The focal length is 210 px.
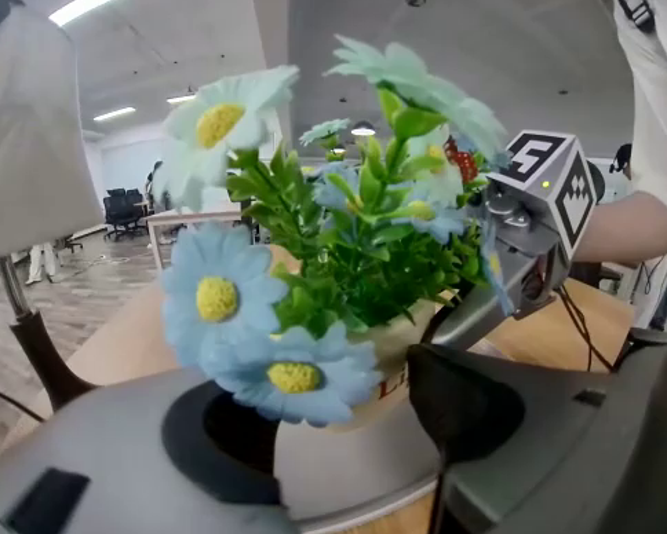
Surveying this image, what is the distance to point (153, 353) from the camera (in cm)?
23.7

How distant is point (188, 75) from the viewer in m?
2.65

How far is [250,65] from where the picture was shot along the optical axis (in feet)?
9.14

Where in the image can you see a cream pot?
(397,342)

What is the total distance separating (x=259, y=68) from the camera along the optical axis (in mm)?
2913

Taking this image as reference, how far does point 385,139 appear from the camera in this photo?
218.62 inches

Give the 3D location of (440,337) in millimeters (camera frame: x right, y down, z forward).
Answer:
(59, 40, 106)

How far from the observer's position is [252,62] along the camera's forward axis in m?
2.74

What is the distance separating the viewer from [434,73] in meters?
2.68

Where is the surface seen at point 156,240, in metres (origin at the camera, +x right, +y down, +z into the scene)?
(-1.527, -0.199, 1.471)

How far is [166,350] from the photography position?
24.7cm
